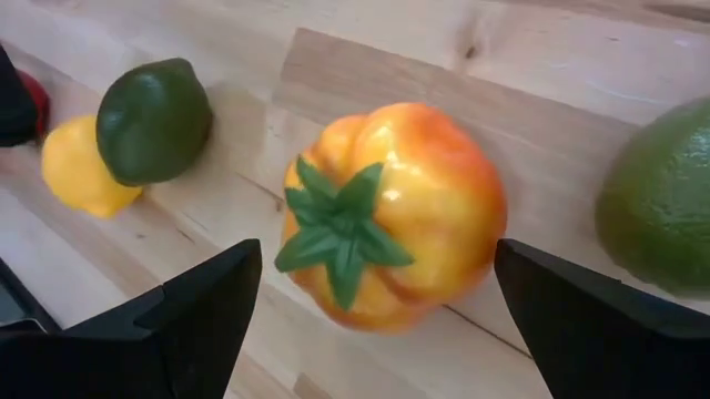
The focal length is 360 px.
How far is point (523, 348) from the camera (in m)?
0.142
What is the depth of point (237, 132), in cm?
21.1
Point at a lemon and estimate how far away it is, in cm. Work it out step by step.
Pixel: (84, 166)
Opposite edges: (56, 128), (114, 216)
Apparent span = sqrt((114 - 56)**2 + (216 - 128)**2) = 105 px
Real span ~ 6.7 cm
Distance from the camera = focal length * real span / apparent span = 360 * 6.7 / 105 = 23.0 cm
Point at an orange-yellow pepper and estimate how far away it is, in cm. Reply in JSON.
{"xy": [387, 211], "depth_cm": 10.3}
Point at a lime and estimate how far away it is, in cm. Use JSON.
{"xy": [153, 120], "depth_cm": 18.2}
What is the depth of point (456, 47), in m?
0.155
